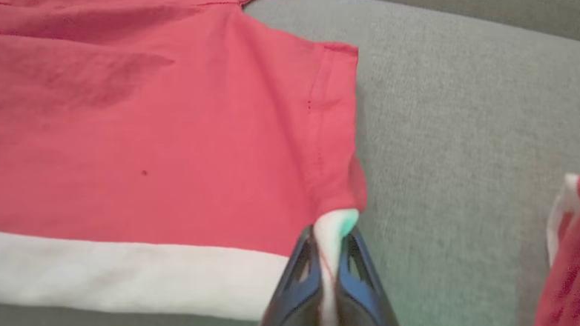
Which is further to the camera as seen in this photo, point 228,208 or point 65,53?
point 65,53

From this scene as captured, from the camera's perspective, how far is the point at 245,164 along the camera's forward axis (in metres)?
0.154

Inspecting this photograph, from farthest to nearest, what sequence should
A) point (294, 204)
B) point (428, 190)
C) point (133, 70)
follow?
1. point (133, 70)
2. point (428, 190)
3. point (294, 204)

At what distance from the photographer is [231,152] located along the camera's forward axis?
15.9 centimetres

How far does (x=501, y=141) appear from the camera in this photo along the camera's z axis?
18.0 centimetres

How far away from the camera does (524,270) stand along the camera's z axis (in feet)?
0.448

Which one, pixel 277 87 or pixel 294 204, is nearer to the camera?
pixel 294 204

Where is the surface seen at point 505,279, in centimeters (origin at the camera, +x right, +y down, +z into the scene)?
(8.6, 4.6, 13.5)

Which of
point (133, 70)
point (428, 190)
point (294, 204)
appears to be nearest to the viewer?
point (294, 204)

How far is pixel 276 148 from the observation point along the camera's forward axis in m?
0.156

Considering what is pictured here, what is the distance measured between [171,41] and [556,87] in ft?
0.720

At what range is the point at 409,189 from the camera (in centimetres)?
16.2

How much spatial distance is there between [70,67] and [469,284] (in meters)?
0.205

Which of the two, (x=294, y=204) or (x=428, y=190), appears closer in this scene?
(x=294, y=204)

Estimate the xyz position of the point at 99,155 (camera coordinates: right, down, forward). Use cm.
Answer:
(-7.9, -0.2, 16.1)

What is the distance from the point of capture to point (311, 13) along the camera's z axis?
0.805ft

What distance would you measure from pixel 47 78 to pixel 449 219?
0.195 meters

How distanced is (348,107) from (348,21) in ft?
0.356

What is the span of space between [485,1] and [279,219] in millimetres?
326

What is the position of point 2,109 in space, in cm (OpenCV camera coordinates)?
(-12.7, -2.3, 17.5)

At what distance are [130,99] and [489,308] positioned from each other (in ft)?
0.593

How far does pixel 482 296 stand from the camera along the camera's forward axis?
131 millimetres

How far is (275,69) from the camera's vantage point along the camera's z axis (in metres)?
0.177
